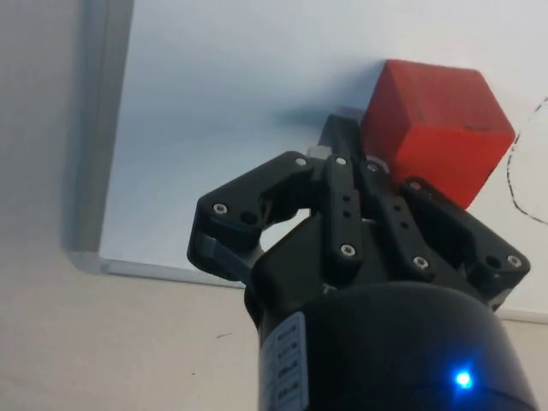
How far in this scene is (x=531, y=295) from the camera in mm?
457

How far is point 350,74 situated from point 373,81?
0.013m

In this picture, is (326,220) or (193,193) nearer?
(326,220)

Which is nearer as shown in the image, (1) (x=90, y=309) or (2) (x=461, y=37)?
(2) (x=461, y=37)

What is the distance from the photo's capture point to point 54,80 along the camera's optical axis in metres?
0.263

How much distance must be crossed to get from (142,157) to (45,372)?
0.960 feet

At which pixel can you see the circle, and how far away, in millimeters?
(515,175), 314 millimeters

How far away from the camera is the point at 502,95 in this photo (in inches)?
10.79

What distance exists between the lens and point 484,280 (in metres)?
0.153

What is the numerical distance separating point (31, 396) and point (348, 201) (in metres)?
0.479

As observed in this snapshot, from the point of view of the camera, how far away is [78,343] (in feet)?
1.492

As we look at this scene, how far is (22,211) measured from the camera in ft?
1.090

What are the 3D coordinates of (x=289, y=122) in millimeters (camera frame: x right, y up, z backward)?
(8, 51, -288)

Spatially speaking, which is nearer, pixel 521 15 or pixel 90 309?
pixel 521 15

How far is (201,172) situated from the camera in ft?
1.030

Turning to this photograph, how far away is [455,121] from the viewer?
0.196 meters

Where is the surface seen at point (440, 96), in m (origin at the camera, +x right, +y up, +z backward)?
(0.068, 0.049, -0.217)

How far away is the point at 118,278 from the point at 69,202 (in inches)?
3.34

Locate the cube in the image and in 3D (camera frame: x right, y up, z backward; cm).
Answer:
(436,129), at (5.8, 3.1, -19.0)
